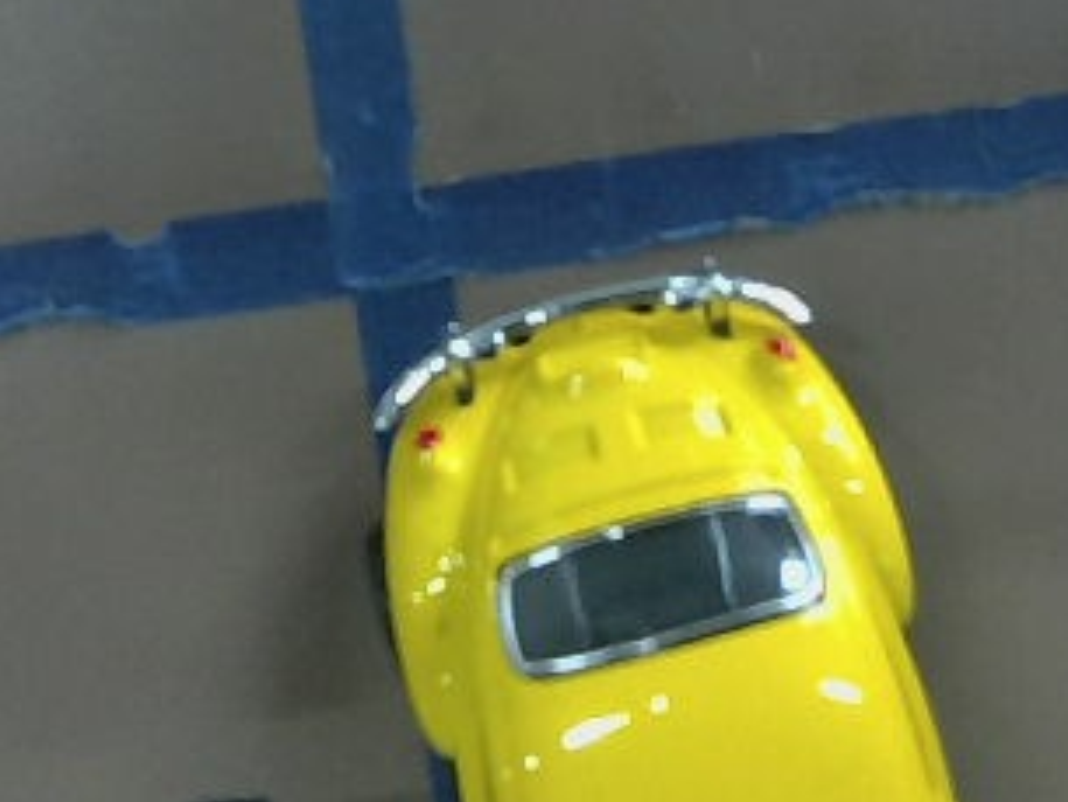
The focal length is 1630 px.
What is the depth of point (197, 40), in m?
0.16
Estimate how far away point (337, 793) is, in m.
0.16
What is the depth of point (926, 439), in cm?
16.6
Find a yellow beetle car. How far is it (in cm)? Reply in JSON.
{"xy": [646, 537], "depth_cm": 13.6}
